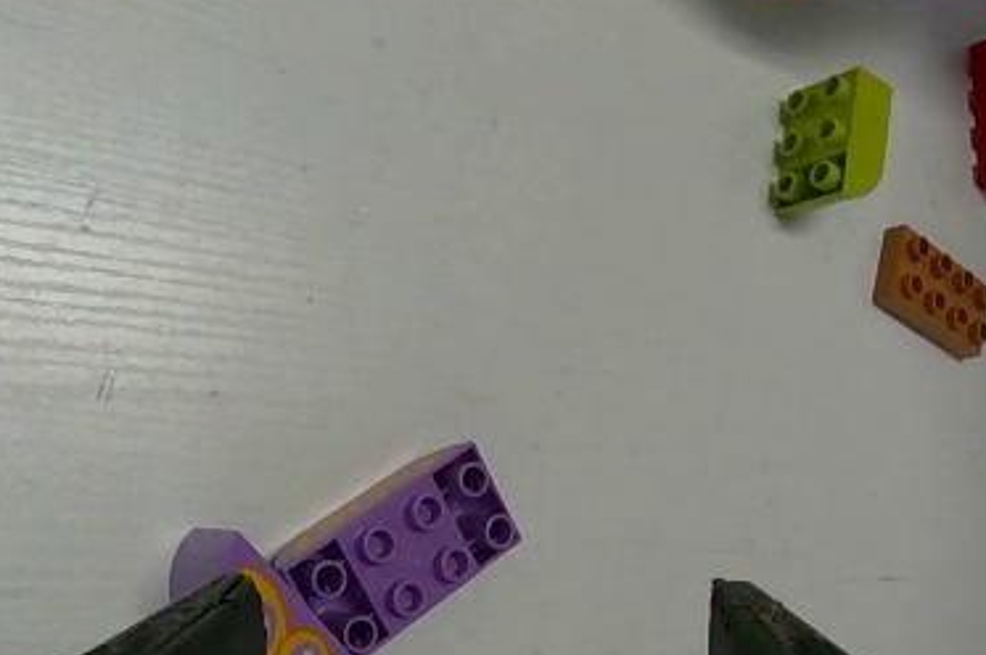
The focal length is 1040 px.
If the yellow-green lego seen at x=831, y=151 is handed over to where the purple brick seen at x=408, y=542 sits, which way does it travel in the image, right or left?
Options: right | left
left
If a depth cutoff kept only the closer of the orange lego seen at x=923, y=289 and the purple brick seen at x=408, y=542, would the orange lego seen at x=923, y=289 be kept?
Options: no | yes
no
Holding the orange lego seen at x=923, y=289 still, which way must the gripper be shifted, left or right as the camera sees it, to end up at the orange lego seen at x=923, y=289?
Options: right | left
right
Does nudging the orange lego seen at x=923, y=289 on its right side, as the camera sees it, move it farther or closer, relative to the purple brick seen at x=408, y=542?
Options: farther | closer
closer
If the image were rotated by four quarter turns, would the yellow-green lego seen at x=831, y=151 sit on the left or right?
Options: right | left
right
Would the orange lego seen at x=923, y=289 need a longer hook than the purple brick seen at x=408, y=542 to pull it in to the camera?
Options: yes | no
yes
